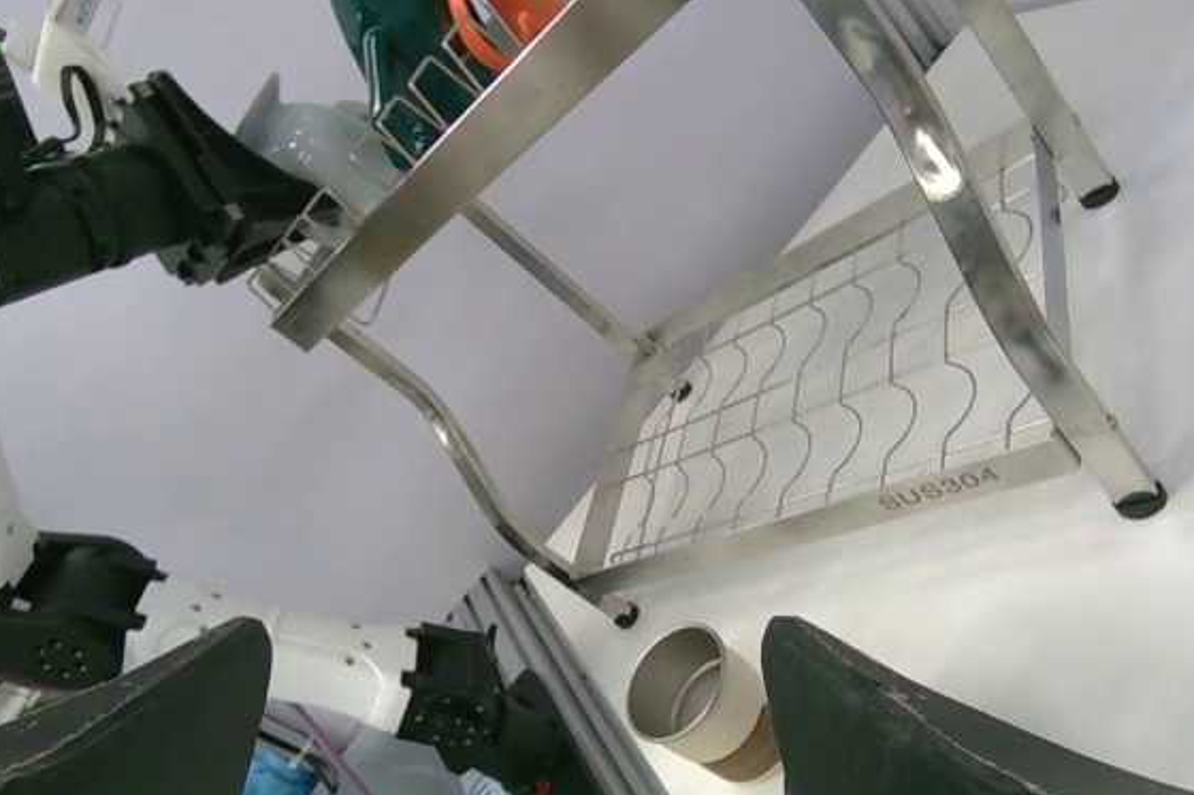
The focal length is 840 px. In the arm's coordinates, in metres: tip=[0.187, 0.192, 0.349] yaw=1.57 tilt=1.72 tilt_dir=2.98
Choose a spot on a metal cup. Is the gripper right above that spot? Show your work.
Metal cup: at (670, 702)
Spot straight below the gripper: below the image
Gap right in the image ≈ -0.160 m
Gap up in the image ≈ 0.253 m
Image right, in the arm's axes = (cos(yaw), sin(yaw)) = (cos(1.57), sin(1.57)) = (0.001, 1.000)
Image up, in the arm's axes = (-sin(yaw), cos(yaw)) = (-1.000, 0.001)
Move = gap right * image right + gap up * image up = -0.160 * (0.001, 1.000) + 0.253 * (-1.000, 0.001) = (-0.253, -0.160) m
Target = tip + move = (0.187, 0.192) + (-0.253, -0.160) = (-0.066, 0.032) m
Length of the move = sqrt((-0.253)^2 + (-0.160)^2) = 0.299 m
Lined up (within 0.02 m)? 0.299 >= 0.02, so no
